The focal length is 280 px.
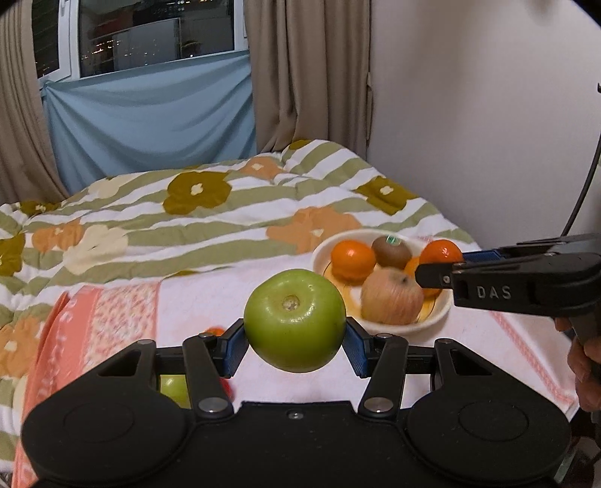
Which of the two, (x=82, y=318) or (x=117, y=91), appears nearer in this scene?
(x=82, y=318)

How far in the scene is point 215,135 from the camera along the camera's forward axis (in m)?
1.376

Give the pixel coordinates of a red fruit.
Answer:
[227, 387]

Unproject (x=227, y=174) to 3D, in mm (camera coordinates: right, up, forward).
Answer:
(-253, 325, 986)

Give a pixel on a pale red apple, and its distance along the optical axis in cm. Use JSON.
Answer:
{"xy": [393, 297], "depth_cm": 28.1}

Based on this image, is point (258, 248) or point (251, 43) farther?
point (251, 43)

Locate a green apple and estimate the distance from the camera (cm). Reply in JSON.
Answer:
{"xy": [295, 320], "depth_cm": 12.0}

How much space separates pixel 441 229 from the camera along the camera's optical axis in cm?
75.6

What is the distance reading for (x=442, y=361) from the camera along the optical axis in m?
0.081

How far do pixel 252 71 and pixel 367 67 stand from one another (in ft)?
1.977

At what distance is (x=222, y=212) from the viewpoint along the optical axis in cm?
86.9

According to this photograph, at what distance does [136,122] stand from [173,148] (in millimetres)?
262

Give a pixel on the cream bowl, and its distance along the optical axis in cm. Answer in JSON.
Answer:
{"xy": [414, 326], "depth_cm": 28.7}

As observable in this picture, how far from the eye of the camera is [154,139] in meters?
1.250

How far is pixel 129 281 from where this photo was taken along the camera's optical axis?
0.671m

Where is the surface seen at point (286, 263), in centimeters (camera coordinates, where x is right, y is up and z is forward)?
(-1.5, -0.3, 43.1)

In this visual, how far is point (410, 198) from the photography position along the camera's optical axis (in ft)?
2.966

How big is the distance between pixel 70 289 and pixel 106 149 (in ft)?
3.087

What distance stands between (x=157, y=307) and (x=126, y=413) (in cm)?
33.4

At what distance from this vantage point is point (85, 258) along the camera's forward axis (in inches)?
27.36

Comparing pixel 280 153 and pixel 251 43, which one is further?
pixel 280 153
